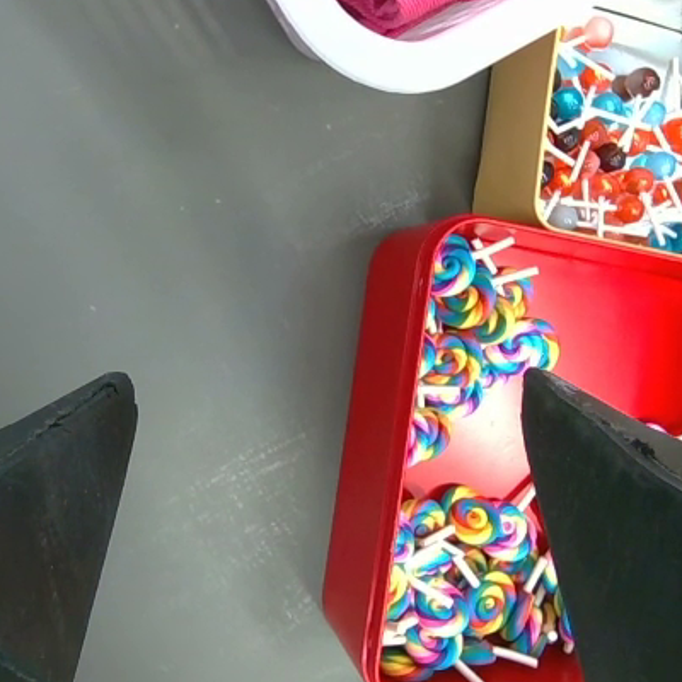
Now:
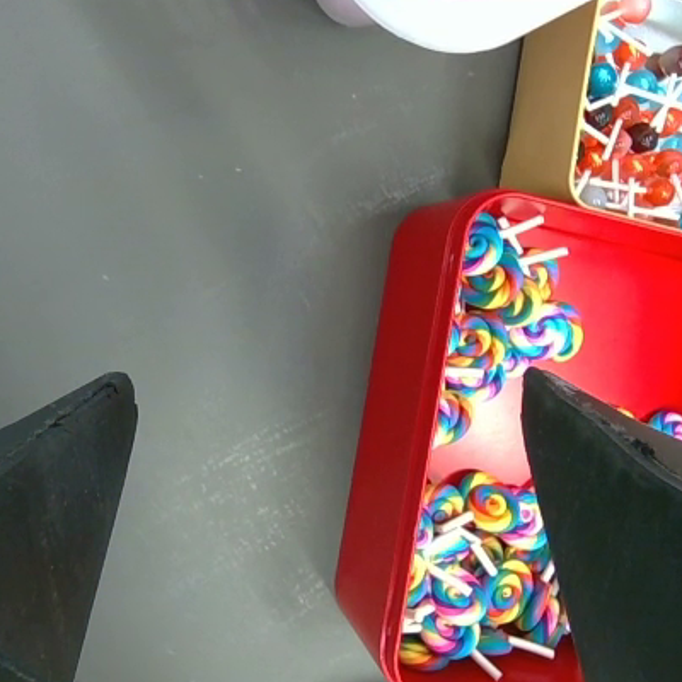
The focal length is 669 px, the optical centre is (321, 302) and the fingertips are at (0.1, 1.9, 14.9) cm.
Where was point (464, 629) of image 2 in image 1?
[447, 641]
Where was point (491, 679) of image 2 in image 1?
out of view
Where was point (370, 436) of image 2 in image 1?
[353, 454]
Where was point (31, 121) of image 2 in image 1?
[20, 155]
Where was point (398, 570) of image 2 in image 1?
[377, 583]
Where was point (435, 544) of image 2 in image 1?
[417, 558]
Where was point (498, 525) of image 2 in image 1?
[480, 538]
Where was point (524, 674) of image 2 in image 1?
out of view
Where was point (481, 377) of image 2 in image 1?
[458, 394]
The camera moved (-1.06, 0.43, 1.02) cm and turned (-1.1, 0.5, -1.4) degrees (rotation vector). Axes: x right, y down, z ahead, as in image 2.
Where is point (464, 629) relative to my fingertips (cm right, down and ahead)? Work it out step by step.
In image 1: (447, 641)
Lens distortion: small
Corrected for the turn = (447, 641) rotated by (1.1, -0.5, 1.4) degrees = (432, 627)
Parallax in x = 432 - 464 = -32 px
Pixels from centre = 432 - 321 = 111 px
Depth = (focal length · move right - pixels from centre · move ahead) / parallax = (669 · (-1.06) - 111 · 1.02) / (-32) = (-709.14 - 113.22) / (-32) = -822.36 / (-32) = 25.7 cm
Right of the camera ≈ 5.6 cm
Down from the camera ≈ 12.7 cm
Offset = (right, down, depth) - fingertips = (5.6, 12.7, 25.7) - (0.1, 1.9, 14.9) = (5.5, 10.8, 10.8) cm
Would closing now pinch that exact spot? no
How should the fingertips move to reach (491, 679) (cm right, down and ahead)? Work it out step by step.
In image 1: out of view, so can't triangulate
Estimated depth ≈ 25.5 cm
Right of the camera ≈ 6.6 cm
Down from the camera ≈ 14.5 cm
Offset = (right, down, depth) - fingertips = (6.6, 14.5, 25.5) - (0.1, 1.9, 14.9) = (6.5, 12.6, 10.6) cm
Would closing now pinch that exact spot? no
